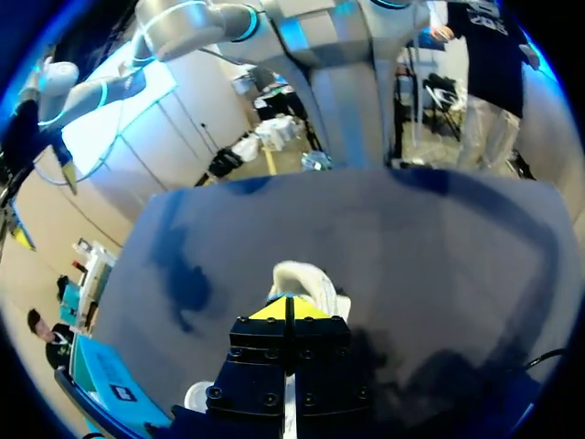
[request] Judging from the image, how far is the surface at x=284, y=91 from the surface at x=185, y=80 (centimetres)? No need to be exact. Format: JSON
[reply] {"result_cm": 128}
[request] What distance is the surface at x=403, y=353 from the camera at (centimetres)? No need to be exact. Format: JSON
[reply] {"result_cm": 18}
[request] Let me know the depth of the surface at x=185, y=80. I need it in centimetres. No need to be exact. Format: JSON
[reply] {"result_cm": 158}
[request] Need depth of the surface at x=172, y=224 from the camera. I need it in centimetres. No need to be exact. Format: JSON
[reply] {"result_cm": 54}
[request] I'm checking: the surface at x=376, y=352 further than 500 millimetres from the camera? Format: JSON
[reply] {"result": false}
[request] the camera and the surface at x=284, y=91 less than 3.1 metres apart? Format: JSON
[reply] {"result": true}
